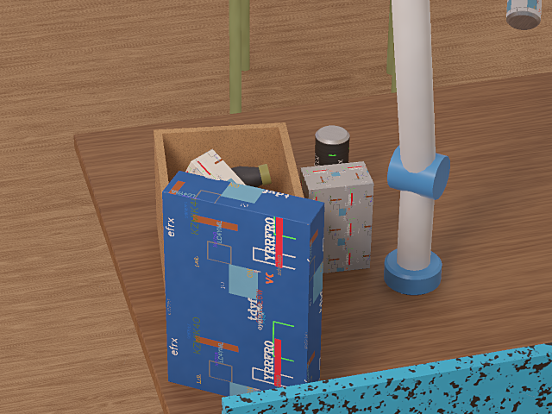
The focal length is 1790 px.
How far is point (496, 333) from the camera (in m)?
2.556
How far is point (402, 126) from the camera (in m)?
2.476
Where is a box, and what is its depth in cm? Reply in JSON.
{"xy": [342, 212], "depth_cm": 262.0}
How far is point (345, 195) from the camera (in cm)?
260.4
